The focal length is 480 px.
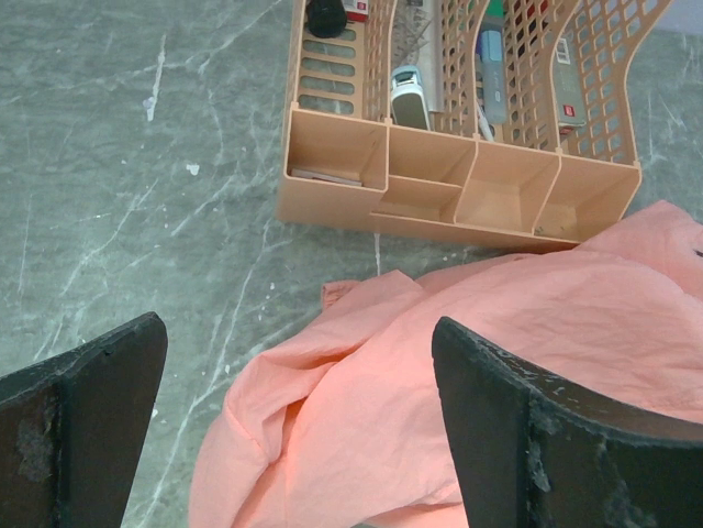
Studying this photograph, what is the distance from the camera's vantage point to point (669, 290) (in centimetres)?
36.9

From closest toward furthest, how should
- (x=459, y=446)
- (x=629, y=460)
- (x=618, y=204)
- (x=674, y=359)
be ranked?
1. (x=629, y=460)
2. (x=459, y=446)
3. (x=674, y=359)
4. (x=618, y=204)

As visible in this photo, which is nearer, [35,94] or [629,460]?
[629,460]

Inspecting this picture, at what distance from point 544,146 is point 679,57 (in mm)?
344

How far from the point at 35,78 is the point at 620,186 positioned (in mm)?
567

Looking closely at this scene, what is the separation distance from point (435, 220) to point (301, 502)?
28.1cm

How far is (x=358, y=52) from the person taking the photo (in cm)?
51.8

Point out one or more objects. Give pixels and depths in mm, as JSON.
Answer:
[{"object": "cloth", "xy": [567, 314], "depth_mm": 373}, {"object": "grey marbled table", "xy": [18, 165], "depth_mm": 401}]

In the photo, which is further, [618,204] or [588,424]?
[618,204]

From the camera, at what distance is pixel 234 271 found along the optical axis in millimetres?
422

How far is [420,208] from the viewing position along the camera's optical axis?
1.526ft

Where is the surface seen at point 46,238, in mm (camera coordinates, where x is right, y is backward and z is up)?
(-264, -390, 22)

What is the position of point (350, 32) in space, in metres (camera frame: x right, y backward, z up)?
(-0.002, -0.523, 0.255)

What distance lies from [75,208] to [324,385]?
27.5 centimetres

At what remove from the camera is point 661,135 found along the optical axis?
600 millimetres

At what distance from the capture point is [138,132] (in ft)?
1.44

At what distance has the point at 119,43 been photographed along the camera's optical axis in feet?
1.51

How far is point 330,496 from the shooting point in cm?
29.4
